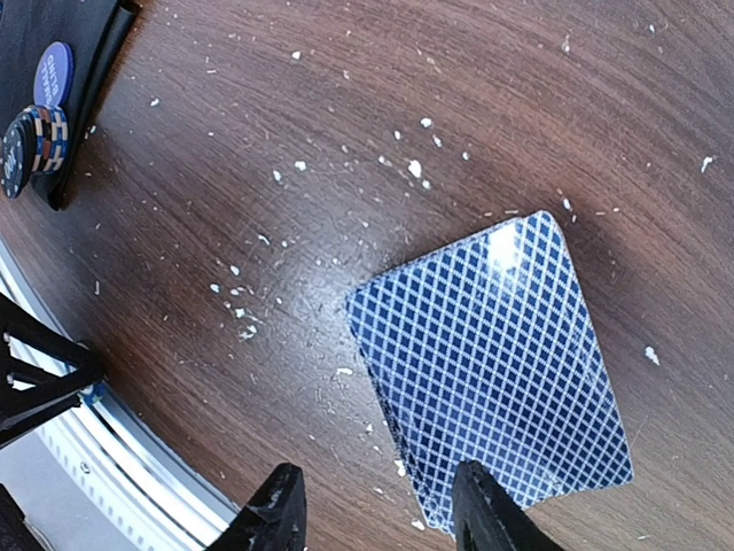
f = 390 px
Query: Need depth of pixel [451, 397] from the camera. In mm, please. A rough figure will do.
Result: 98
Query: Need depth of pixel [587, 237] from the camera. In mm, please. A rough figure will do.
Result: 109
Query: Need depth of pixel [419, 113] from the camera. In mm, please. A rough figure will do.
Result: 117
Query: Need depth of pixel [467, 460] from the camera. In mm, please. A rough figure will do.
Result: 99
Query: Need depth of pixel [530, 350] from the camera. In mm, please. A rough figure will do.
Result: 93
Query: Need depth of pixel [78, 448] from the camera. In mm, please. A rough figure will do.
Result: 208
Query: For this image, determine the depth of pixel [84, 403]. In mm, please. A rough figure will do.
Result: 198
